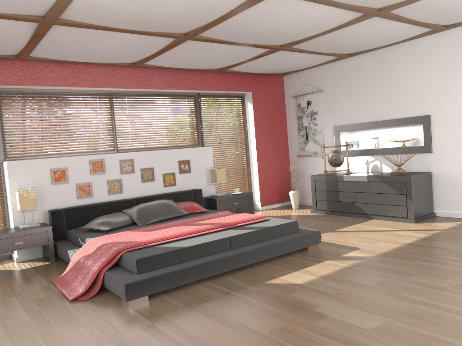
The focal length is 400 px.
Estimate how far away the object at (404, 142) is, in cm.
582.5
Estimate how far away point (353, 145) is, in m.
6.494
